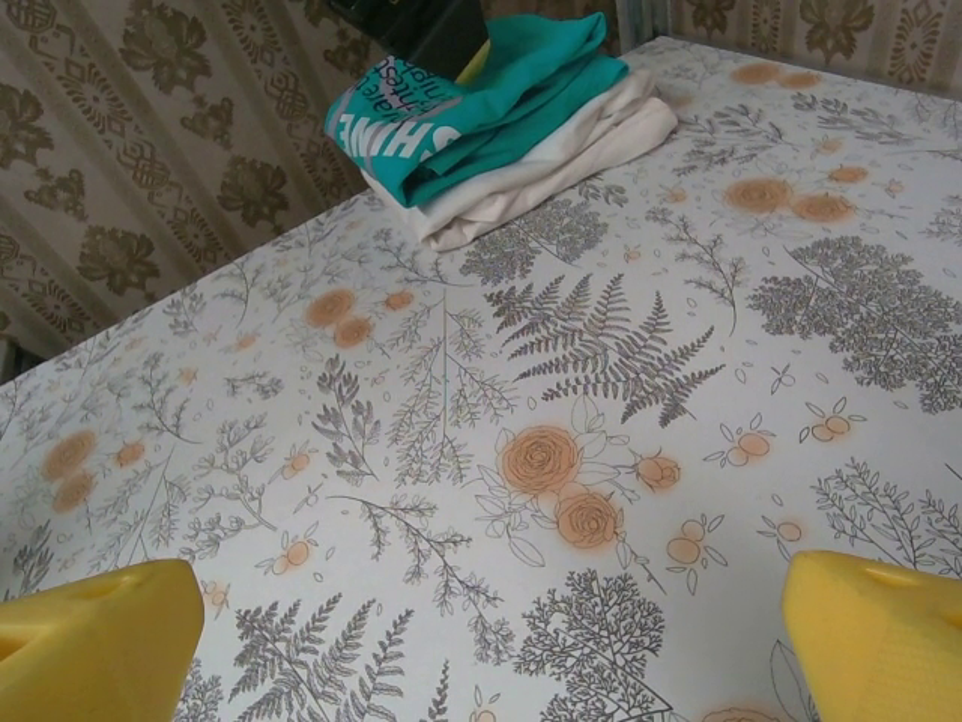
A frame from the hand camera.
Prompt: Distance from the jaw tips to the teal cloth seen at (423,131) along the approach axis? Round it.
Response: 35 cm in the pointing direction.

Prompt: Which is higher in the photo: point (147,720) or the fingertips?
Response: The fingertips are higher in the photo.

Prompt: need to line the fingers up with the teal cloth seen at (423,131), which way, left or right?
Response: Left, I think.

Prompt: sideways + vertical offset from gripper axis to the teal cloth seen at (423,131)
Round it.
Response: Move the gripper 4 cm left and 4 cm up.

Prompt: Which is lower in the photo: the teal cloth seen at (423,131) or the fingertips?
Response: In the photo, the fingertips appear lower than the teal cloth seen at (423,131).

